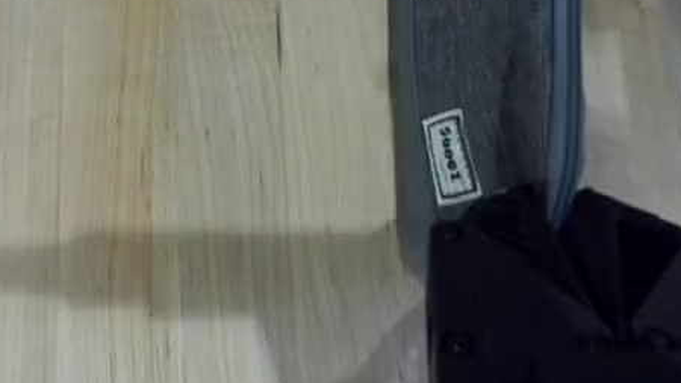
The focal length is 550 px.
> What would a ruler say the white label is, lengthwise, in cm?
3.8
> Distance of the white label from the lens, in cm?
22.8
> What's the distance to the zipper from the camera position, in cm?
20.3
